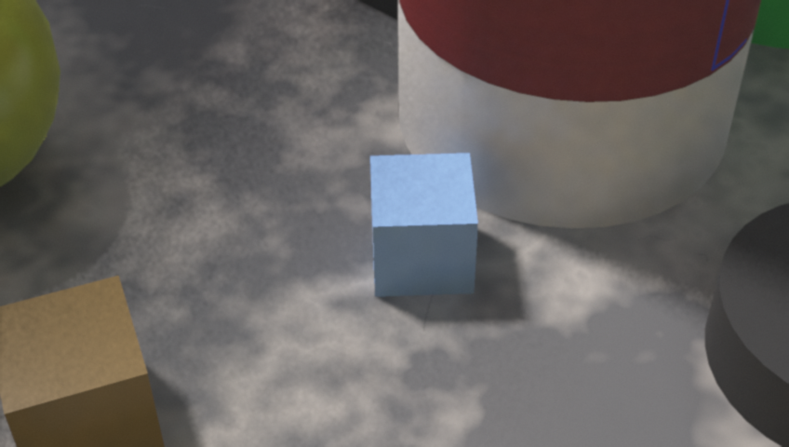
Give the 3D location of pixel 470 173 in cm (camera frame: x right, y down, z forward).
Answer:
(1.7, -1.1, 29.1)

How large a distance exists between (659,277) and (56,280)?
0.142 meters

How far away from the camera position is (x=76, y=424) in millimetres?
248

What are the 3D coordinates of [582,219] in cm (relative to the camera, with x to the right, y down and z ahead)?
(4.6, -0.1, 30.9)

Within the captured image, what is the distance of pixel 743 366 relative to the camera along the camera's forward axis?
263 millimetres

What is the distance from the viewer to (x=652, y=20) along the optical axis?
0.268 m

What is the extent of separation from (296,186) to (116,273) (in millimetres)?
51

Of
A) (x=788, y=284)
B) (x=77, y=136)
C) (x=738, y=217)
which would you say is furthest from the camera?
(x=77, y=136)

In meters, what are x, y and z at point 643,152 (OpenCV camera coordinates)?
(0.058, -0.017, 0.296)

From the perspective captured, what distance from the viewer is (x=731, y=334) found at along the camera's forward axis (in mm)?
265

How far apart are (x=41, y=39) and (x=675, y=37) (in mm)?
146

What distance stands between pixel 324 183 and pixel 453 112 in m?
0.042

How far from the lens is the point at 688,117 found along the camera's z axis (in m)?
0.295

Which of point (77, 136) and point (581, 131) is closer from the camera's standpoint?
point (581, 131)

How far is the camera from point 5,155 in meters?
0.295

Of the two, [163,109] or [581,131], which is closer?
[581,131]

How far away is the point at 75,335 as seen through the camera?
25.2 cm

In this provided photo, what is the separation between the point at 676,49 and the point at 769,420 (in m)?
0.081

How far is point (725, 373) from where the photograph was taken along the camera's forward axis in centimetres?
27.2

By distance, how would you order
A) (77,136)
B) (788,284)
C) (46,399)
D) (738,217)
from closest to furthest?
(46,399)
(788,284)
(738,217)
(77,136)

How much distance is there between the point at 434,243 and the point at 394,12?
0.356ft

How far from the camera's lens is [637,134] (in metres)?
0.291

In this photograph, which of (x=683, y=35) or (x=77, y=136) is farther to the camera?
(x=77, y=136)
